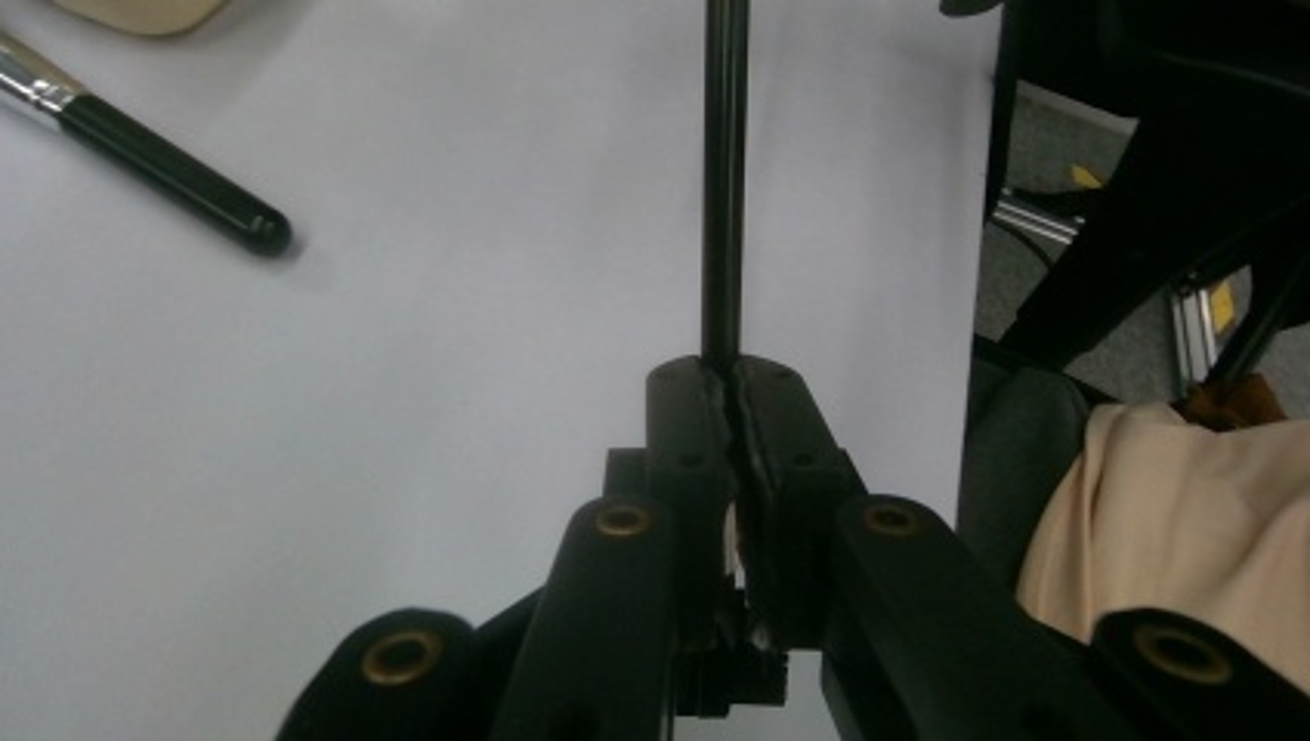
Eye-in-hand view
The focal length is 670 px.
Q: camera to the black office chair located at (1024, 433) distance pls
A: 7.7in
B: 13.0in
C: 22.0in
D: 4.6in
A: B
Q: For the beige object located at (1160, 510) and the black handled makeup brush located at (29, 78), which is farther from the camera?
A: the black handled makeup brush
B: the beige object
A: B
